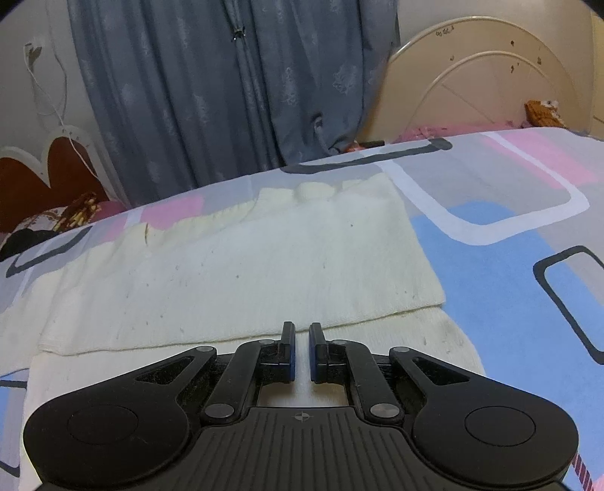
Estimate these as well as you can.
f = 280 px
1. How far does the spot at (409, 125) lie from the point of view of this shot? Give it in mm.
1084 mm
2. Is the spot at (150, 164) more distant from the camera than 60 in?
Nope
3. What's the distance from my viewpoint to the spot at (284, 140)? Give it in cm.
103.6 cm
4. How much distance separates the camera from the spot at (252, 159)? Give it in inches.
45.0 in
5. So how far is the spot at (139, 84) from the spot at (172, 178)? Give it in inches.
17.3 in
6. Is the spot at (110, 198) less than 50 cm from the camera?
Nope
